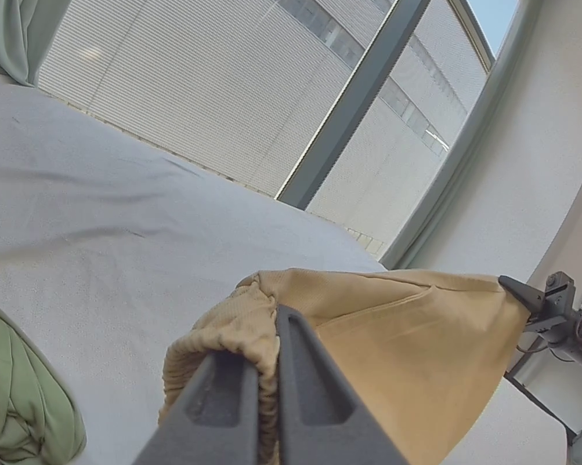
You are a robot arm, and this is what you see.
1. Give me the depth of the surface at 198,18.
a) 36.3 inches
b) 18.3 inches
a) 36.3 inches
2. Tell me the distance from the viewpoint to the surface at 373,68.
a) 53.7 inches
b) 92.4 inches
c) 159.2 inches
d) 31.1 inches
a) 53.7 inches
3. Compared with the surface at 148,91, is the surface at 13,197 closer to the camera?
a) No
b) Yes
b) Yes
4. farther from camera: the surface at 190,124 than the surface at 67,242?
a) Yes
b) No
a) Yes
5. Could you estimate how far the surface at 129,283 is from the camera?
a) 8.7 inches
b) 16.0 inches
b) 16.0 inches
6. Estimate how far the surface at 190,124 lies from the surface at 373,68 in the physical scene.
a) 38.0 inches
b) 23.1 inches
a) 38.0 inches
